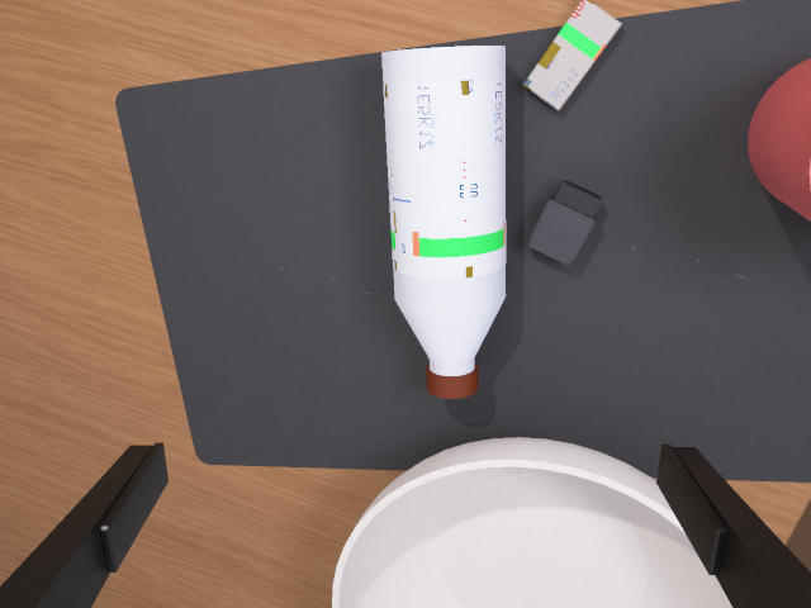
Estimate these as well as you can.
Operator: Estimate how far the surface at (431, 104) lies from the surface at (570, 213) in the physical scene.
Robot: ~99 mm
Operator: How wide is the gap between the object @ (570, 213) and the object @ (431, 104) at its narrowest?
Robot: ~13 mm
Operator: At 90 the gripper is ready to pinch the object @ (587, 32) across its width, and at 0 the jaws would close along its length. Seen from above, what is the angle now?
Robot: ~56 degrees
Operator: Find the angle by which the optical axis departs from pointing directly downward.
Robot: ~23 degrees
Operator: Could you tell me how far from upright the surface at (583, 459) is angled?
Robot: ~5 degrees
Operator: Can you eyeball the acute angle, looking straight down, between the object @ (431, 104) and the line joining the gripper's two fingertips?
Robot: ~87 degrees
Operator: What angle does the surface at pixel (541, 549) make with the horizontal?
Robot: ~0 degrees
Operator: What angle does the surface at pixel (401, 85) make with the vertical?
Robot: ~59 degrees
